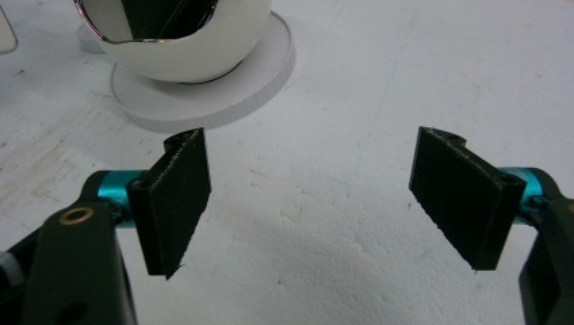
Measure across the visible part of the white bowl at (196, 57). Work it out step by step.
True size: about 10.4 cm
Edge pixels: (99, 41), (257, 41)
Size in pixels = 257 - 99 = 158 px
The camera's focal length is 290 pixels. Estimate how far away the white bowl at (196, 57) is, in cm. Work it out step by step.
Distance = focal length * true size / size in pixels = 290 * 10.4 / 158 = 19.1 cm
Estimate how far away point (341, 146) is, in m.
0.202
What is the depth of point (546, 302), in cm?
6.2
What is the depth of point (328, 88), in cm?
23.7
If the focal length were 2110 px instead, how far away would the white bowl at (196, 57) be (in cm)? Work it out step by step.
Distance = focal length * true size / size in pixels = 2110 * 10.4 / 158 = 138.9 cm
